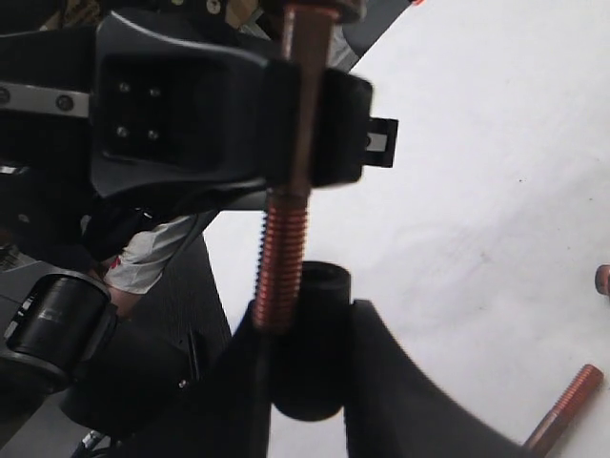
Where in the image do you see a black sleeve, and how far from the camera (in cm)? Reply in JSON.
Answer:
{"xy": [313, 333], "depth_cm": 10.6}

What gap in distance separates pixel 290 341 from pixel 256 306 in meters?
0.011

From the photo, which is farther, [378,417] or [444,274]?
[444,274]

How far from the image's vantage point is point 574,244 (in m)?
0.269

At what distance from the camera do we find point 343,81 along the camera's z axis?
0.323 ft

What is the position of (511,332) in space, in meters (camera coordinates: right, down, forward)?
(0.112, 0.069, 0.263)

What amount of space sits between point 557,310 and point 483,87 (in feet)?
0.791

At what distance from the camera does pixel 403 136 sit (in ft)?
1.539

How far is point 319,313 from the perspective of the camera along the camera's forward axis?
0.106 metres

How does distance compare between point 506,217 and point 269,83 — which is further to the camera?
point 506,217

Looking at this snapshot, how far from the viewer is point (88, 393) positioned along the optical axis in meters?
0.417

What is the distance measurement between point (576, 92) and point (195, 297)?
1.476ft

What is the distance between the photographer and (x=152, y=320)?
2.049 ft

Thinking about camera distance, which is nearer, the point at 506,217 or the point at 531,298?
the point at 531,298

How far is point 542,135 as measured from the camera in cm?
33.9

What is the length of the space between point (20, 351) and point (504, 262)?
382mm

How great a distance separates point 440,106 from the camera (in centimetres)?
45.5

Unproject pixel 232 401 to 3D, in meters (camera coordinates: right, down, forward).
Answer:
(-0.013, 0.032, 0.078)
